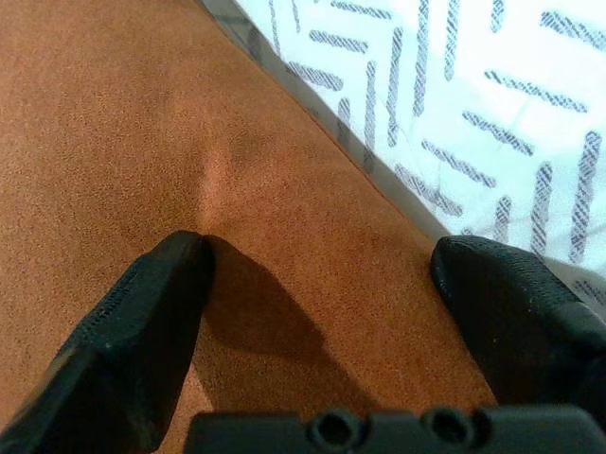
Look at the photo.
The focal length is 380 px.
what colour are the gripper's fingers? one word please black
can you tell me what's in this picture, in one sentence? a close-up of a gripper's two dark fingers over some brown fabric, with a white surface with grey dashes next to it.
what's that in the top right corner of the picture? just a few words white material with grey striped dashes
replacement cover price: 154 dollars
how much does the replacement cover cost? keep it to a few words 154 dollars
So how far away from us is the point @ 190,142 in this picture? 0.112 m
